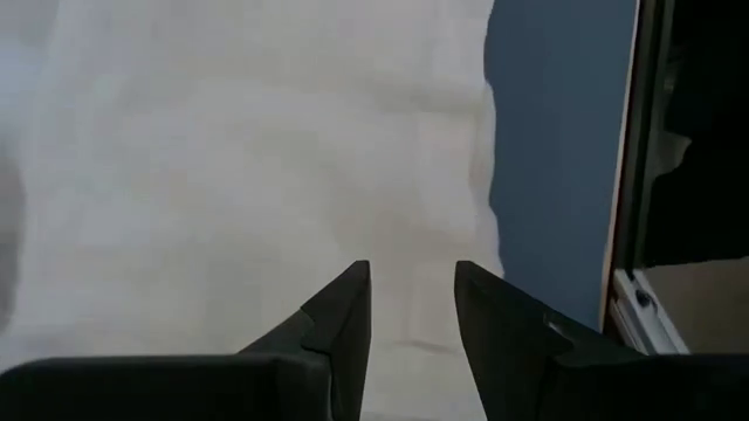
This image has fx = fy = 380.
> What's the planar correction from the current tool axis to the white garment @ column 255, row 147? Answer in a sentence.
Getting the TCP in line with the white garment @ column 255, row 147 takes 0.067 m left and 0.024 m up.
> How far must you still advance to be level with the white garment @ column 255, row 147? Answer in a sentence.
Along where the gripper points, the separation between its tips and the white garment @ column 255, row 147 is 0.080 m.
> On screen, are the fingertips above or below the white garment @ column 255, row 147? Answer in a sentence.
The fingertips appear below the white garment @ column 255, row 147 in the shot.
